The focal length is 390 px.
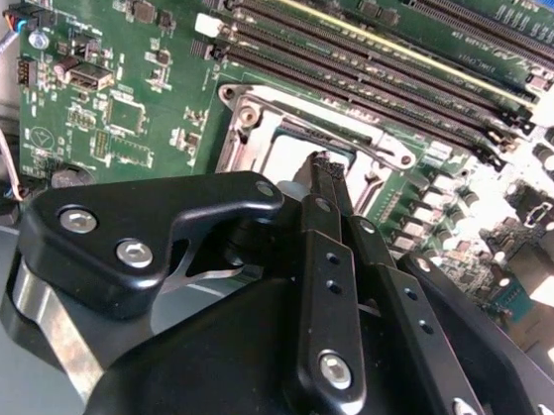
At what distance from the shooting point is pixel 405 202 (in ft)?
0.692

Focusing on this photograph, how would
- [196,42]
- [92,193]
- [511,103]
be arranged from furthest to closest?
[511,103] → [196,42] → [92,193]

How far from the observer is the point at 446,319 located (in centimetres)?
10.3

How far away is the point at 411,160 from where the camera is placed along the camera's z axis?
0.197 meters

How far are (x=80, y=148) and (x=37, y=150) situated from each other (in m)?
0.024

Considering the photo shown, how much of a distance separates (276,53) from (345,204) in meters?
0.077

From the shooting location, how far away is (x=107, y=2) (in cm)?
16.9

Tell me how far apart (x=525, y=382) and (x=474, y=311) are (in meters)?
0.022

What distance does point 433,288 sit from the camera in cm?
10.9

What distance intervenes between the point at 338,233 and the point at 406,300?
0.095ft

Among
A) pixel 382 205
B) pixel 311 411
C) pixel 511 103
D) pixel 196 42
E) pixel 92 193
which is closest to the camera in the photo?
pixel 311 411

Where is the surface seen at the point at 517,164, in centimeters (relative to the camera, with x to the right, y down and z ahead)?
(12.3, -2.2, 19.5)

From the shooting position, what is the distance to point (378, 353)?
0.266ft

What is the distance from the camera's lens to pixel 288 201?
0.122 m

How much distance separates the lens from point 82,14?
172 millimetres

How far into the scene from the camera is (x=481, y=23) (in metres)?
0.153

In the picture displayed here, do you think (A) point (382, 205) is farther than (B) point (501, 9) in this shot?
Yes

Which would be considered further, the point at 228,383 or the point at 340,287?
the point at 340,287

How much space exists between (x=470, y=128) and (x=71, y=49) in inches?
7.17

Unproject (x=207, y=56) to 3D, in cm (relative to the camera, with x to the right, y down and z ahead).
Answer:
(-2.8, -6.2, 16.0)

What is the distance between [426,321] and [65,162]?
0.200 m

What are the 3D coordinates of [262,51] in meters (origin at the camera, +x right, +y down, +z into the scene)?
(-0.007, -0.069, 0.173)

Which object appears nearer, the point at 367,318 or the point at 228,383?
the point at 228,383
